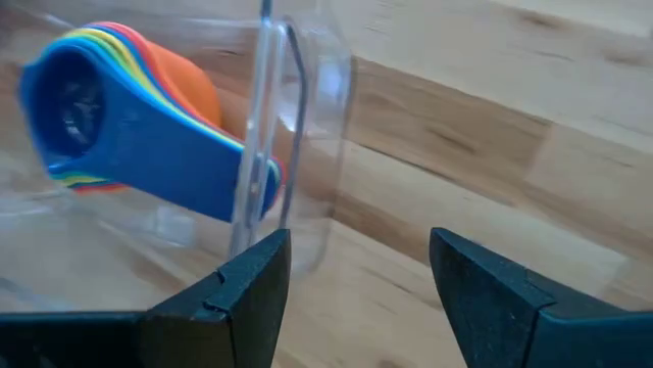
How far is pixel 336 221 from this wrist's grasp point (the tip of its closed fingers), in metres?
0.080

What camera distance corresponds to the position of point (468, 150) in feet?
0.541

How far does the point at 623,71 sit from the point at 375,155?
115 mm

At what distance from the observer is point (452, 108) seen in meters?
0.167

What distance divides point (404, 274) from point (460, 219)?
0.136 ft

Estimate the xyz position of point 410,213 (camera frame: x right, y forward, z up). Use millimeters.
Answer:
(41, 175, -15)

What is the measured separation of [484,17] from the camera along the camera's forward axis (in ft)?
0.526

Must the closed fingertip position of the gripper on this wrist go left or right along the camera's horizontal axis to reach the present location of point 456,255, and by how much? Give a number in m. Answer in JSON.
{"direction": "right", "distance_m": 0.022}

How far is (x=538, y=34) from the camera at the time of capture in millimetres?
153

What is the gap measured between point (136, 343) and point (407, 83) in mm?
167

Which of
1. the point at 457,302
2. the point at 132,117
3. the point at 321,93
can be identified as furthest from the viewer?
the point at 321,93

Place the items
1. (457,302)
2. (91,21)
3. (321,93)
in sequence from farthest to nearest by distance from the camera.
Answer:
(91,21) > (321,93) > (457,302)

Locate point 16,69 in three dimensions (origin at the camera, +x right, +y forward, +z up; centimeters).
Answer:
(-26.7, 27.7, 9.8)

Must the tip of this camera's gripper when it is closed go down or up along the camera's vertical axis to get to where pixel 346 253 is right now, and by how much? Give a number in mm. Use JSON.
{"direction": "down", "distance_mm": 20}

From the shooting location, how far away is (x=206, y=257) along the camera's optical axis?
220 mm

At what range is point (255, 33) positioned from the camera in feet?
0.662

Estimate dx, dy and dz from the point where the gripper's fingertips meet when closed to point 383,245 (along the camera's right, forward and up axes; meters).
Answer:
(0.017, 0.071, -0.014)

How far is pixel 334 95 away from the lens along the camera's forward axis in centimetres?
18.7

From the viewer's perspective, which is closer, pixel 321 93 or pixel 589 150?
pixel 589 150

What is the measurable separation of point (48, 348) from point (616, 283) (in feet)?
0.640

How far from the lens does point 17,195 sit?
28.3cm

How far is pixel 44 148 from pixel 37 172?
173mm

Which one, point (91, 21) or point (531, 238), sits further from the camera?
point (91, 21)

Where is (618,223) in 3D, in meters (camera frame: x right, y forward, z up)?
(0.127, 0.146, -0.017)

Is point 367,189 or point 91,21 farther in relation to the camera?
point 91,21

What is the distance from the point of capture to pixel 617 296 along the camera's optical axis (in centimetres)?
14.7
